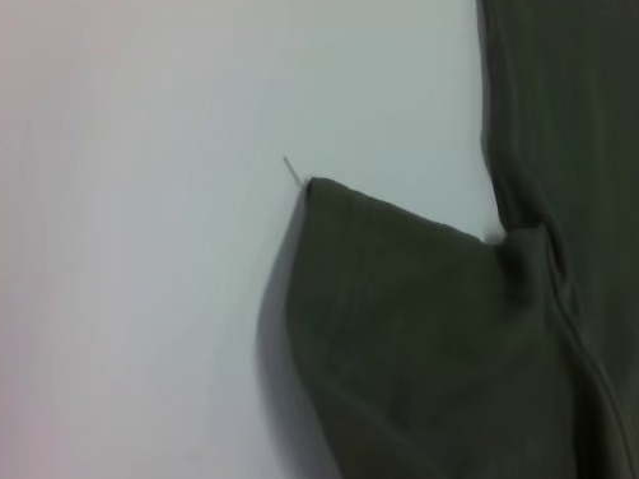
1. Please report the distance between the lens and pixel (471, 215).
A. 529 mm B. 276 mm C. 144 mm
B
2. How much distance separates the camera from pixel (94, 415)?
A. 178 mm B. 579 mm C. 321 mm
A
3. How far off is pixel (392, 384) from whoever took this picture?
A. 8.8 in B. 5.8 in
A
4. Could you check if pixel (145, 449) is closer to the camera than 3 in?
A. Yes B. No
B
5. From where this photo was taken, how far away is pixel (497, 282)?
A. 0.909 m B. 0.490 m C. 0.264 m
C
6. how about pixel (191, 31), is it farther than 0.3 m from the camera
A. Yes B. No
B
